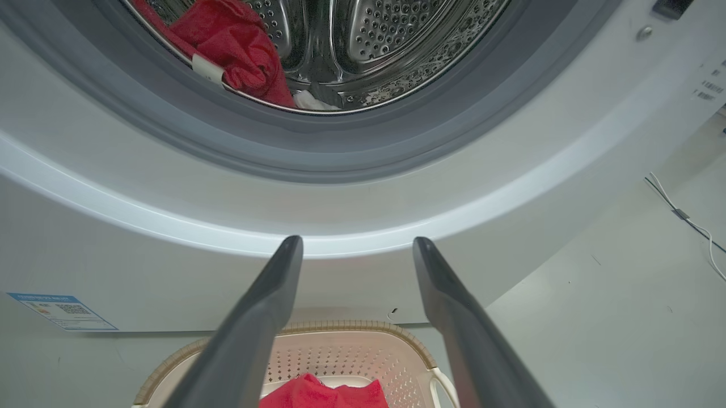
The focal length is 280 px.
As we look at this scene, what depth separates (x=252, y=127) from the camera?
0.624 feet

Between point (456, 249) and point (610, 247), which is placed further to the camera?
point (610, 247)

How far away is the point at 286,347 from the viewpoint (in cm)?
30.1

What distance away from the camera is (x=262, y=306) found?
0.074 metres

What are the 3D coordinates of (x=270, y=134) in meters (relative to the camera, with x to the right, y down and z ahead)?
(-0.065, -0.060, 0.193)

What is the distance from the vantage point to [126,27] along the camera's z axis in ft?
0.520

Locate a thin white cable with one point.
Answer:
(686, 218)

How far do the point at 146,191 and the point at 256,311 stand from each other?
18.4 cm

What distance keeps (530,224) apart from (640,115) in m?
0.112

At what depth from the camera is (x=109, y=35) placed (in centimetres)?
14.2

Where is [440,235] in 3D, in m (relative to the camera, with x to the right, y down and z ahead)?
(0.070, 0.015, 0.250)

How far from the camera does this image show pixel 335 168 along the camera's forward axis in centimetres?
19.9

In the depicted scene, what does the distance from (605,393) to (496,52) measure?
60.6 cm

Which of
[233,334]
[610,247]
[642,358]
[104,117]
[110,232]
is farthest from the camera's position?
[610,247]

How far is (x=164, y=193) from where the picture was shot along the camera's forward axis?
0.654 feet

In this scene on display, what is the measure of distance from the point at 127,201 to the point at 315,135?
145 mm

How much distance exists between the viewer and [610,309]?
1.945 feet

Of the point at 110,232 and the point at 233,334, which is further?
the point at 110,232
